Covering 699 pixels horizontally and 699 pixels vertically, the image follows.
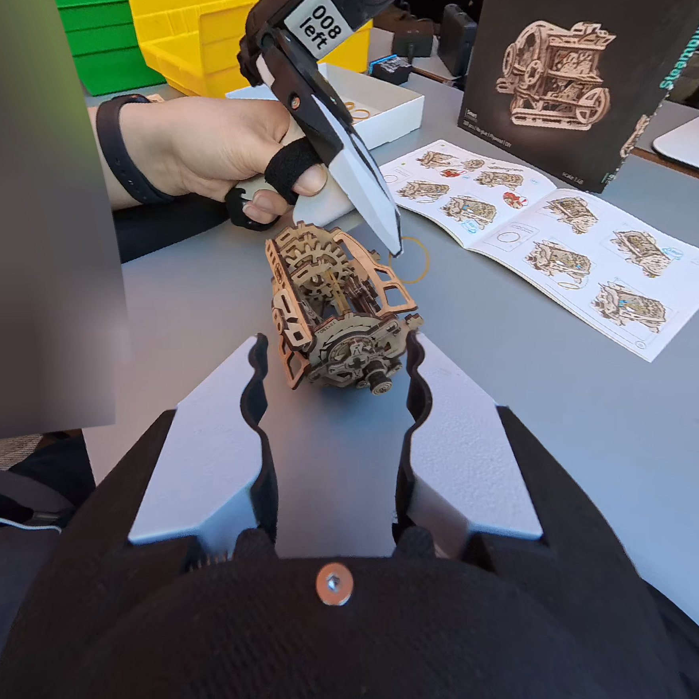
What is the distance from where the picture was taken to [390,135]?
0.396 m

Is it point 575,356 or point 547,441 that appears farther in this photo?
point 575,356

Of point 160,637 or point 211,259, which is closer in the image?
point 160,637

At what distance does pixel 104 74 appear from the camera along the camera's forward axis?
1.698ft

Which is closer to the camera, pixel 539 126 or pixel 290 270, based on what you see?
pixel 290 270

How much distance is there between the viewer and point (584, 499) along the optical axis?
0.220 feet

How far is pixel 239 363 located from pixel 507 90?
42.2 centimetres

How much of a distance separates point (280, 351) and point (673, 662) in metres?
0.205

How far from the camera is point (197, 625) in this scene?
1.72 inches

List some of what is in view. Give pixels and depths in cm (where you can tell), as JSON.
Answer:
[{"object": "grey table", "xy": [537, 413], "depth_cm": 19.5}, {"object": "open instruction booklet", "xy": [557, 243], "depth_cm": 27.7}, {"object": "dark product box", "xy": [557, 82], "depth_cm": 31.2}, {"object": "white tray", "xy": [388, 107]}, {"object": "rubber band", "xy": [409, 260]}, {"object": "wooden gear model", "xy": [330, 322], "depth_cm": 14.2}]

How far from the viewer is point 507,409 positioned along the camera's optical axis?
0.091 meters

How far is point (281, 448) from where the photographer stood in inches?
7.16

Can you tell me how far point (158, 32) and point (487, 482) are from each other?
2.362 feet

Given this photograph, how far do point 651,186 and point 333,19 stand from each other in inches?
13.25

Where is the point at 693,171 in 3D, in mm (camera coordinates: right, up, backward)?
(360, 185, -356)

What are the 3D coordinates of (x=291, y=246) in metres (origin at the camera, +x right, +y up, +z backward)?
(-0.033, 0.056, -0.177)

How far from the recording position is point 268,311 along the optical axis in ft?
0.800

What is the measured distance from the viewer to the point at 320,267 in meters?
0.173
